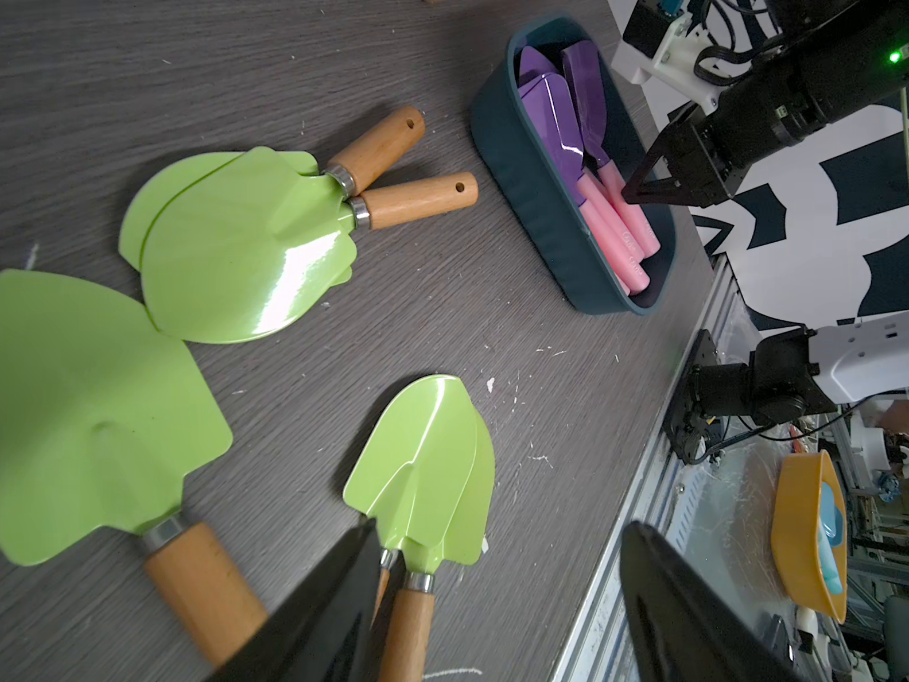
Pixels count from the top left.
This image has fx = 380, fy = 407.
**Question:** How far does the hand have to reach forward to get level with the dark blue box at (533, 196)? Report lengths in cm.
**Answer:** Roughly 25.9 centimeters

**Question:** The dark blue box at (533, 196) — how much sideways and how much up or down to line up? Report lengths in cm.
**Answer:** 3.3 centimeters to the right, 3.9 centimeters up

